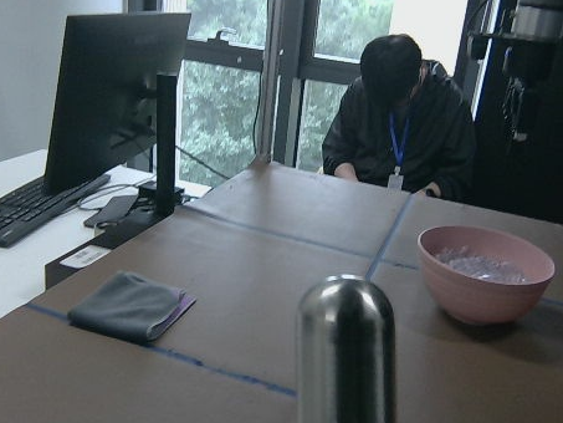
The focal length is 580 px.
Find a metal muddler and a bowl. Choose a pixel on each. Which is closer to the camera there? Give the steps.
Metal muddler: pixel (346, 316), depth ≈ 13.3 cm
Bowl: pixel (495, 263), depth ≈ 90.1 cm
Depths: 13.3 < 90.1
Closer: metal muddler
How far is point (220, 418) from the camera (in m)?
0.608
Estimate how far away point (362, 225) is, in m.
1.155
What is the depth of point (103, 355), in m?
0.688
